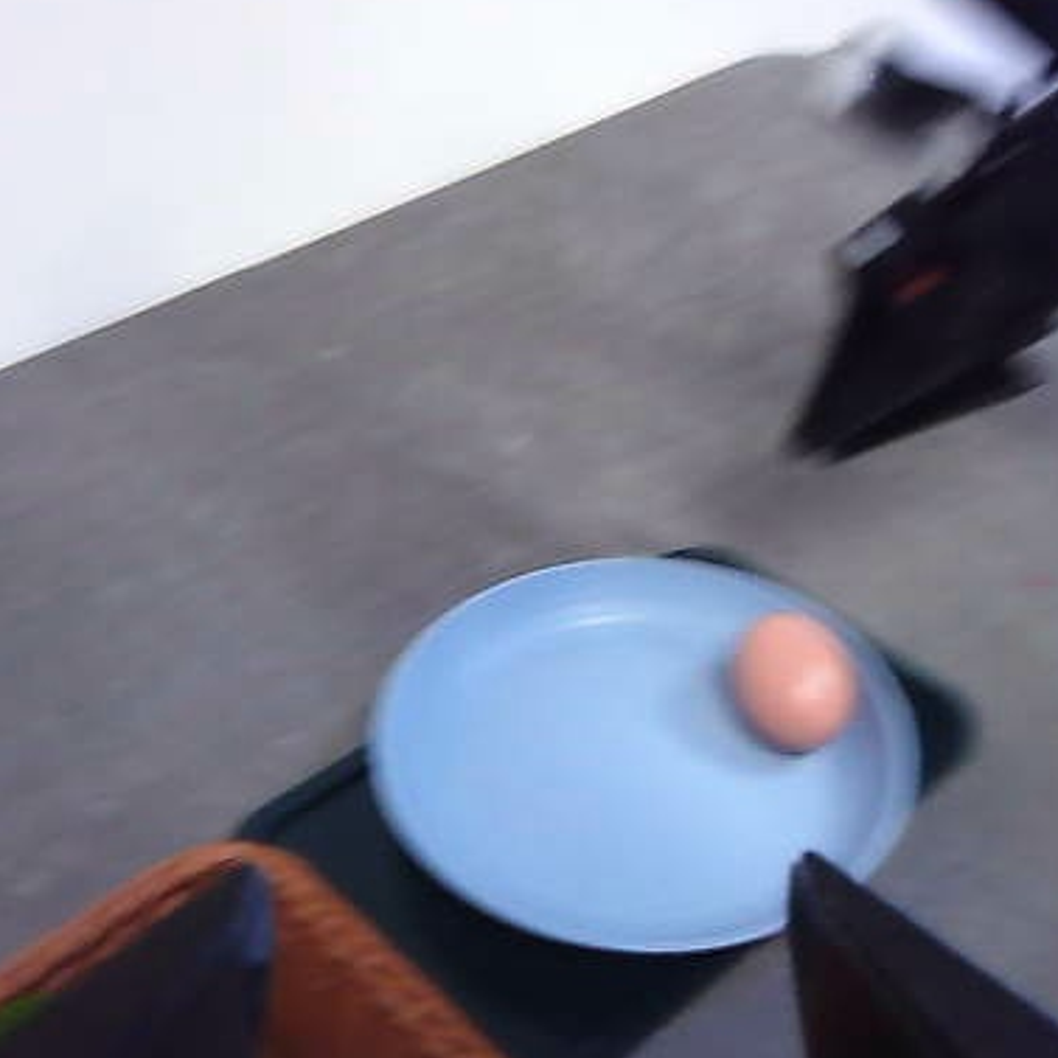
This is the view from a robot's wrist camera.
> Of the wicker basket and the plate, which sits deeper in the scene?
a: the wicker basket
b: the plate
b
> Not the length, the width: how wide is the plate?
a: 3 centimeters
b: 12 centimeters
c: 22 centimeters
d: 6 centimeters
c
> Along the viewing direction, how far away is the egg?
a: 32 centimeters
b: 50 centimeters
b
